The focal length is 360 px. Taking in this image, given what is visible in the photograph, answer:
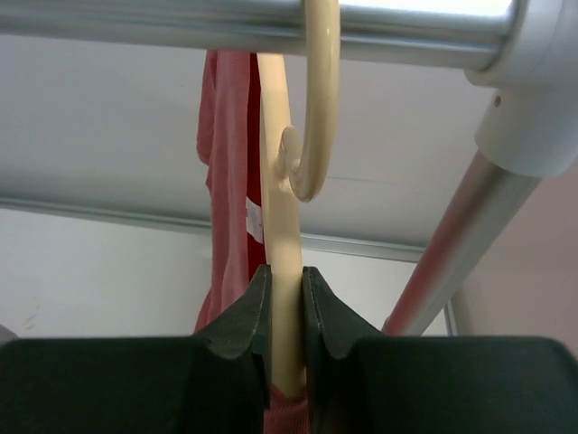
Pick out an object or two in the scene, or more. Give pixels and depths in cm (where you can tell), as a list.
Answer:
- large pale beige plastic hanger [275, 162]
- white end fitting [534, 99]: 7.4 cm
- shiny metal rail [181, 22]

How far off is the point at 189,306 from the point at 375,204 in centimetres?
40.5

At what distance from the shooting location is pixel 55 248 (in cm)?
69.3

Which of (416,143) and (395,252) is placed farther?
(395,252)

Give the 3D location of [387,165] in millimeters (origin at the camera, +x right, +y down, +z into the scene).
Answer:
(162, -98, 626)

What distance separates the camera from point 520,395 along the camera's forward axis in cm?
3.1

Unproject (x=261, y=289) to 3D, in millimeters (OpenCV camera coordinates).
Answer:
(-11, 22, 113)

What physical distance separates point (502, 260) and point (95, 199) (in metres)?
0.812

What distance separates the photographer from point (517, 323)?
0.531 metres

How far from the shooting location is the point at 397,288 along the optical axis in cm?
71.4

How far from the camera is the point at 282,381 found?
11.3 centimetres

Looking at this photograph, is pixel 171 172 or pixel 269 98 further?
pixel 171 172

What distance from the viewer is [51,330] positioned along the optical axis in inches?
23.65

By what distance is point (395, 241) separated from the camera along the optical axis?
790mm

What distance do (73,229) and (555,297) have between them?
845mm

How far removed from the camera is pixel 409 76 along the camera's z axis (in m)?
0.495

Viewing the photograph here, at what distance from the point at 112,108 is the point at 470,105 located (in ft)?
1.885
